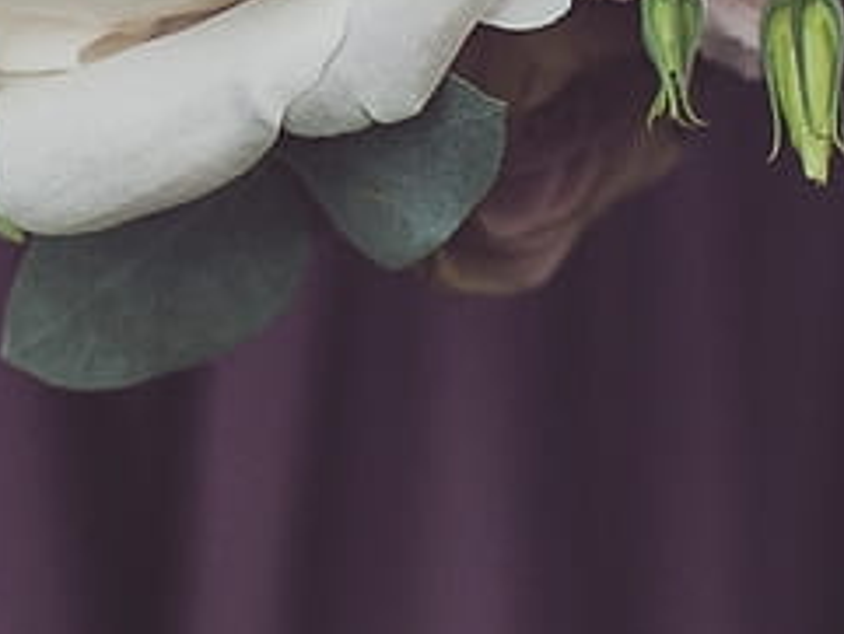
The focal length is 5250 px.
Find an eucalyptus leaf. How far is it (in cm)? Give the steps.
Location: (159, 285)
Edge pixels: (1, 352), (309, 225)
Span in the image = √((309 - 1)² + (352 - 225)²) = 333 px
Real span ≈ 4.4 cm
Depth = focal length × real span / span in the image = 5250 × 4.4 / 333 = 69.4 cm
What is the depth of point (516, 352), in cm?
93.3
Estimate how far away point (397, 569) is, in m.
0.950
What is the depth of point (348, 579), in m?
0.953
